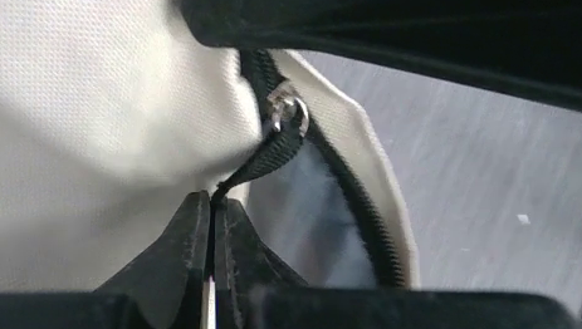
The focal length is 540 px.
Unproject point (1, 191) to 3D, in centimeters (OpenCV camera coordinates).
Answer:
(-8.8, 0.8, 15.5)

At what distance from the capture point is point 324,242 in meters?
0.237

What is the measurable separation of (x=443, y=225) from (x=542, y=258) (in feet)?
0.321

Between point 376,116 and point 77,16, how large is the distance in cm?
14.9

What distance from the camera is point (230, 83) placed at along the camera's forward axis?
155mm

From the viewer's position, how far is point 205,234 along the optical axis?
0.114m

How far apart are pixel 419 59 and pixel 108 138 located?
110 millimetres

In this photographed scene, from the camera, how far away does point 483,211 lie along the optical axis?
1.021 ft

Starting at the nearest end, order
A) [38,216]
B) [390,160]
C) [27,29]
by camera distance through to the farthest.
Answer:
[27,29] < [38,216] < [390,160]

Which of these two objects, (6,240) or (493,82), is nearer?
(493,82)

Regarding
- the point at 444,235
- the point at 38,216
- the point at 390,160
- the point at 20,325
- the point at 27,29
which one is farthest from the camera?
the point at 444,235

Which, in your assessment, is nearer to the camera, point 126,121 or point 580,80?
point 580,80

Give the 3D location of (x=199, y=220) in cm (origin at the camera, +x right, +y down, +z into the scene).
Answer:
(-2.1, 1.2, 11.9)

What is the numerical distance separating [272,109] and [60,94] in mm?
63

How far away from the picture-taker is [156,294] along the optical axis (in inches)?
3.10

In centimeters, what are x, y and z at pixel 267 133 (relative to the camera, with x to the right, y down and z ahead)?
(-0.8, -0.9, 16.4)

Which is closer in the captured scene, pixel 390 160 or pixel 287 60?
pixel 287 60

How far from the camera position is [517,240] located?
0.333m

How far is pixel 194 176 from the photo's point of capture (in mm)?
171

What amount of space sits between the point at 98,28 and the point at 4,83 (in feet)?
0.103

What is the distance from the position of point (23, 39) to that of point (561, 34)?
0.131m

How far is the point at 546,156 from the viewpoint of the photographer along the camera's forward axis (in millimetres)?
343

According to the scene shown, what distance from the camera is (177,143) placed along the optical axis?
166mm
